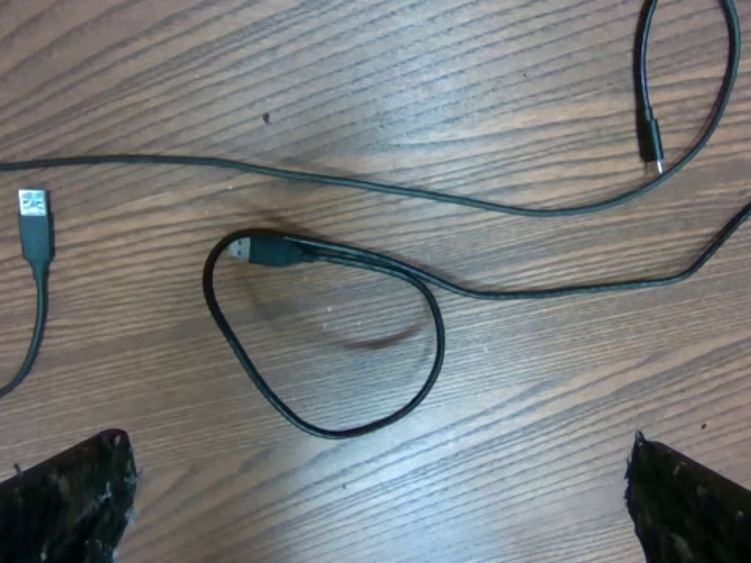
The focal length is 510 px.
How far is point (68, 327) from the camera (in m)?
0.292
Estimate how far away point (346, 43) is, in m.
0.265
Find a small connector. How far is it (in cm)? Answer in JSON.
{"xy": [35, 205], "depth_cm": 26.6}
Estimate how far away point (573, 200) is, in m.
0.294
